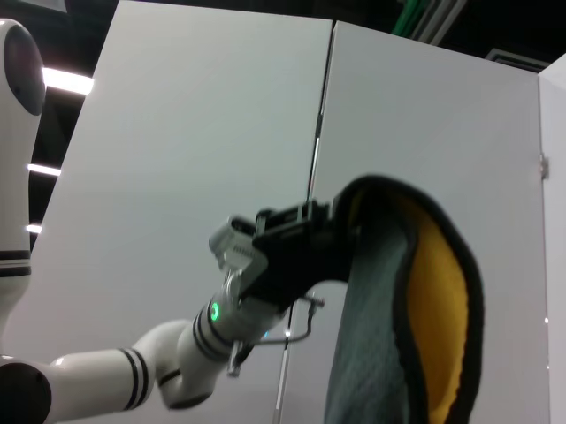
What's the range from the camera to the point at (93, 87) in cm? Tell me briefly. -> The distance from the camera to the point at (93, 87) is 86.5 cm.
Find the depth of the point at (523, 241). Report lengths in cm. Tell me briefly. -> The estimated depth of the point at (523, 241) from the camera is 86.3 cm.
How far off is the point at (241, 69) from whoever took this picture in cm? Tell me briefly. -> Looking through the camera, the point at (241, 69) is about 88.2 cm away.
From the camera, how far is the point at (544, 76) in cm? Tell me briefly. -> The camera sees the point at (544, 76) at a depth of 96.5 cm.
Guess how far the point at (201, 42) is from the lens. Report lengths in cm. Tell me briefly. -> Relative to the camera, the point at (201, 42) sits at a depth of 89.6 cm.
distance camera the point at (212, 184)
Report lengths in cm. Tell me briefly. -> The camera sees the point at (212, 184) at a depth of 81.8 cm.
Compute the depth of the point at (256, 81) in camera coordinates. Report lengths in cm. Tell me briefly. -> The range from the camera to the point at (256, 81) is 87.7 cm.
